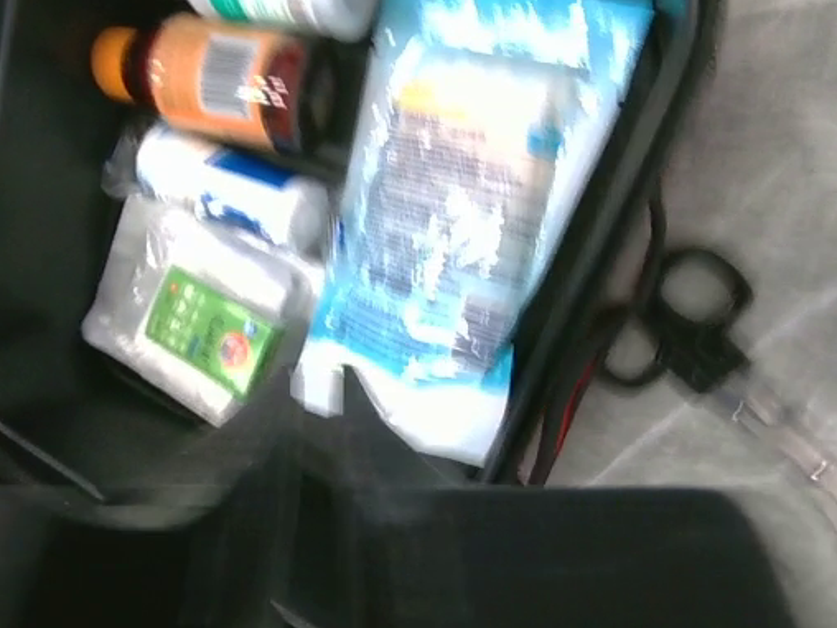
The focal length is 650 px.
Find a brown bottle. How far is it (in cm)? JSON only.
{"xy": [254, 86], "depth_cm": 22.8}
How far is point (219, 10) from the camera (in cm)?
24.0
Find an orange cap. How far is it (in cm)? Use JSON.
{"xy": [112, 43], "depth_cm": 25.8}
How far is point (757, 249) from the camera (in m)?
0.222
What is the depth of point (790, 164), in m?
0.213
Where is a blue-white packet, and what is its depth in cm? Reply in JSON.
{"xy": [500, 70], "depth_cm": 22.6}
